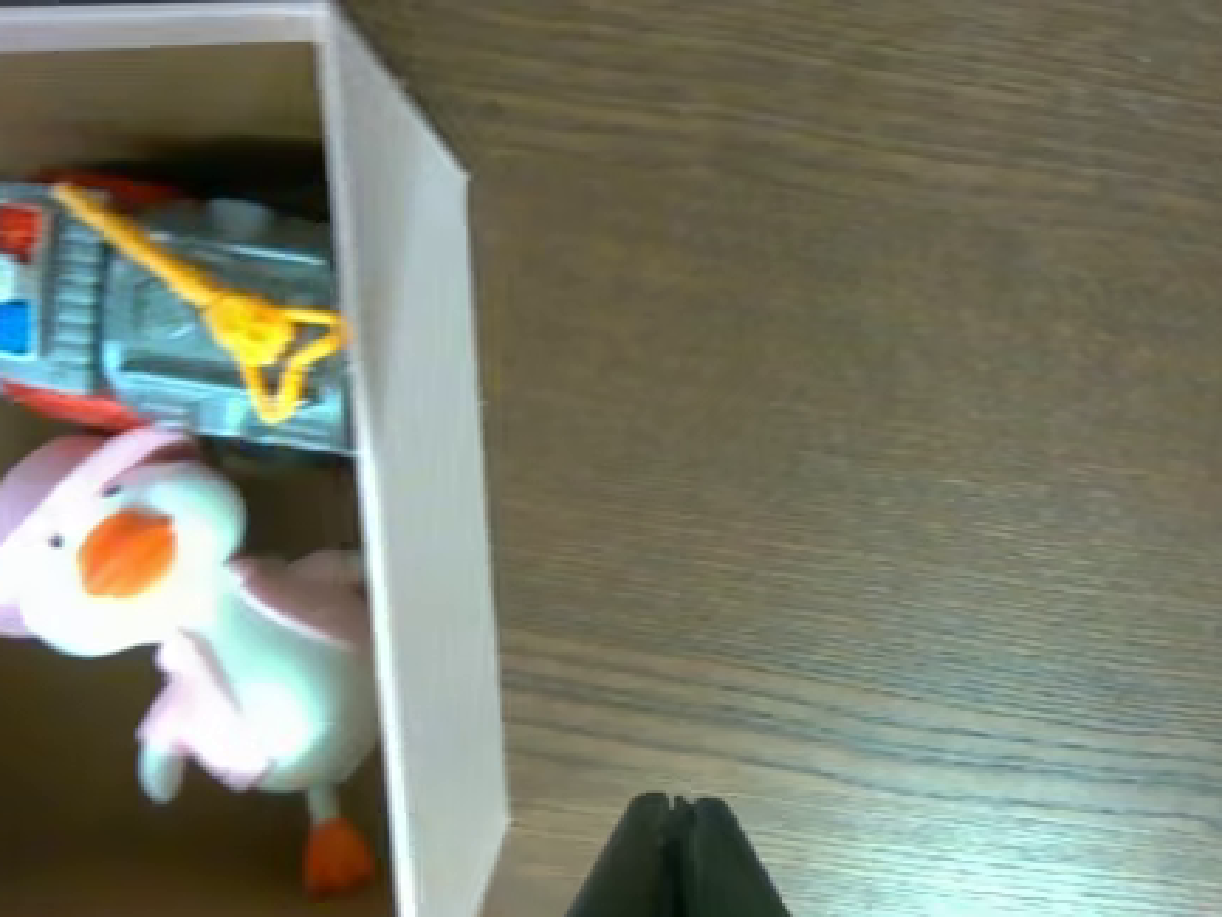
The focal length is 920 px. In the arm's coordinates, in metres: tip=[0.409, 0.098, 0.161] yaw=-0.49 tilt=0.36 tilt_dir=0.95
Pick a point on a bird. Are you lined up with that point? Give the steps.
Bird: pixel (187, 636)
Where the gripper would land: (657, 582)
Gap right in the image ≈ -0.109 m
Gap up in the image ≈ -0.005 m
Image right, in the arm's axes = (cos(yaw), sin(yaw)) = (cos(-0.49), sin(-0.49)) = (0.882, -0.471)
Image up, in the arm's axes = (-sin(yaw), cos(yaw)) = (0.471, 0.882)
Move = gap right × image right + gap up × image up = -0.109 × (0.882, -0.471) + (-0.005) × (0.471, 0.882) = (-0.098, 0.047) m
New position = tip + move = (0.409, 0.098) + (-0.098, 0.047) = (0.311, 0.145) m
Length of the move = √((-0.098)² + 0.047²) = 0.109 m
Lined up (within 0.02 m)? 0.109 ≥ 0.02, so no
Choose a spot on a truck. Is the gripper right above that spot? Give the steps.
Truck: pixel (159, 314)
Where the gripper would land: (657, 582)
Gap right in the image ≈ -0.102 m
Gap up in the image ≈ 0.066 m
Image right, in the arm's axes = (cos(yaw), sin(yaw)) = (cos(-0.49), sin(-0.49)) = (0.882, -0.471)
Image up, in the arm's axes = (-sin(yaw), cos(yaw)) = (0.471, 0.882)
Move = gap right × image right + gap up × image up = -0.102 × (0.882, -0.471) + 0.066 × (0.471, 0.882) = (-0.059, 0.106) m
New position = tip + move = (0.409, 0.098) + (-0.059, 0.106) = (0.350, 0.204) m
Length of the move = √((-0.059)² + 0.106²) = 0.121 m
Lined up (within 0.02 m)? 0.121 ≥ 0.02, so no
